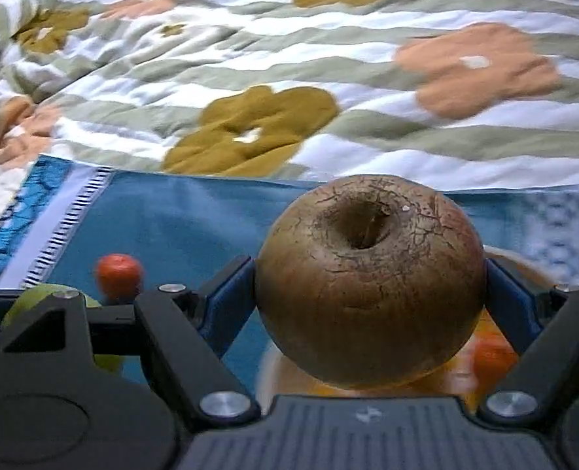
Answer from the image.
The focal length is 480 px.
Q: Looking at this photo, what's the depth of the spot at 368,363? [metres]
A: Somewhere near 0.116 metres.
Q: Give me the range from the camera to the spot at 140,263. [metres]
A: 0.406 metres, roughly.
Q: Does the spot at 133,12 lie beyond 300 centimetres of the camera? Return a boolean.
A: false
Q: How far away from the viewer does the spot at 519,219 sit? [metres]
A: Maybe 0.338 metres.
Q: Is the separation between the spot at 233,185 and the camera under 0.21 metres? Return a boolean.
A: false
